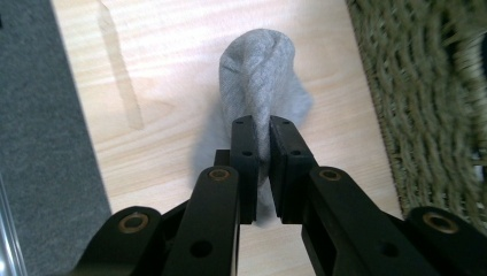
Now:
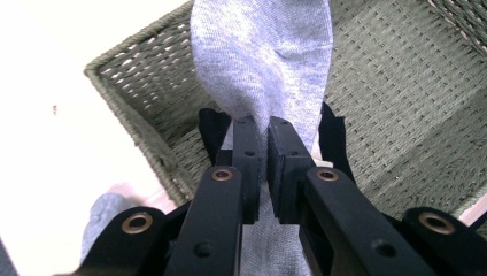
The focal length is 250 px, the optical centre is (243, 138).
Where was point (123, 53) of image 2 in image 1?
out of view
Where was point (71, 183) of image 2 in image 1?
[192, 13]
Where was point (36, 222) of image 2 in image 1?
[126, 53]
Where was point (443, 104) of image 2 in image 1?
out of view
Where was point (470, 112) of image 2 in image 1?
out of view
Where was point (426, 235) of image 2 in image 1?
on the gripper
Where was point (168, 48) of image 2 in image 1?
out of view
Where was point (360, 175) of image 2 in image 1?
out of view
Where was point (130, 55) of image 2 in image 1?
out of view
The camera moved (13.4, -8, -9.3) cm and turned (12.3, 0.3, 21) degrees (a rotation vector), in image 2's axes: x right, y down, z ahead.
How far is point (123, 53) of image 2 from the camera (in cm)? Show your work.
Match in image 1: out of view, so can't triangulate
Estimated depth: about 18.6 cm
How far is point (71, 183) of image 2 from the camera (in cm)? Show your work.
Match in image 1: (192, 13)
Lens distortion: small
Corrected for the turn = (192, 13) rotated by (-12.3, -0.3, -21) degrees = (165, 97)
Shift in x = 165 - 71 = 94 px
Pixels from centre = 165 - 243 = -78 px
Depth = (focal length * move right - pixels from centre * move ahead) / shift = (250 * 13.4 - (-78) * (-9.3)) / 94 = (3350 - 725.4) / 94 = 2624.6 / 94 = 27.9 cm
